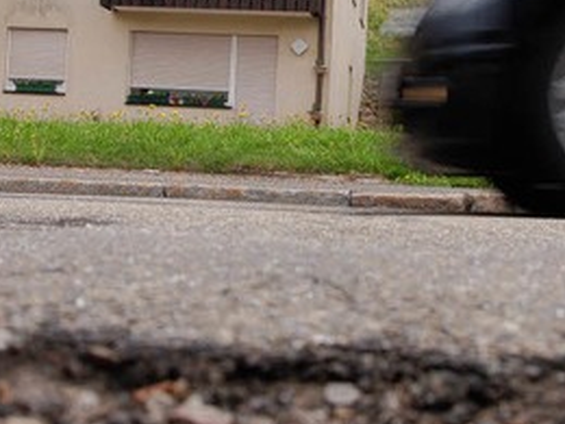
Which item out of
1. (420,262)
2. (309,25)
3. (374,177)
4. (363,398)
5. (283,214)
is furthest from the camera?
(309,25)

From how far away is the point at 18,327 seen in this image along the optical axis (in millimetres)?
1692

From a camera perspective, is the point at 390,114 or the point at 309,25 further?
the point at 309,25

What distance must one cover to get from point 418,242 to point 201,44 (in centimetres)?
1775

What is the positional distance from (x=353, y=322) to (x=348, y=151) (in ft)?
34.0

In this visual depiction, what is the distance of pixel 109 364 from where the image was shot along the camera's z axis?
158cm

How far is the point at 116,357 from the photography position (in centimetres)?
159

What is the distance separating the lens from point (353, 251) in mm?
2791

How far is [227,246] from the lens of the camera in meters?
2.77

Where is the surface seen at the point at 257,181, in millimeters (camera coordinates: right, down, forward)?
(-243, -299, 10831)

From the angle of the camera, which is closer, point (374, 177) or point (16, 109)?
point (374, 177)

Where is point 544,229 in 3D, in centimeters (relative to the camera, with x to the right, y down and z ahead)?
(91, 6, 383)

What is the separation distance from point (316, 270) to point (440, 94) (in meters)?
2.25

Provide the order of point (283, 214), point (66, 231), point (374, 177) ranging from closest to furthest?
point (66, 231) → point (283, 214) → point (374, 177)

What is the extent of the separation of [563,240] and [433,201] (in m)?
5.89

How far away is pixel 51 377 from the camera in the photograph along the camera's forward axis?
1535 millimetres

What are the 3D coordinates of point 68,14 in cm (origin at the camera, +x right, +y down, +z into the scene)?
(-397, -367, 2046)

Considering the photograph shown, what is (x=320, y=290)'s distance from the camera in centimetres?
208

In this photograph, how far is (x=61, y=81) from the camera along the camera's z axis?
20512mm

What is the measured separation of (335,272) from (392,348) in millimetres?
653

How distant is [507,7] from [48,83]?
676 inches

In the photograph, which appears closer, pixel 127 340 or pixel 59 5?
pixel 127 340

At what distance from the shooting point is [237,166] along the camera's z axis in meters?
11.7
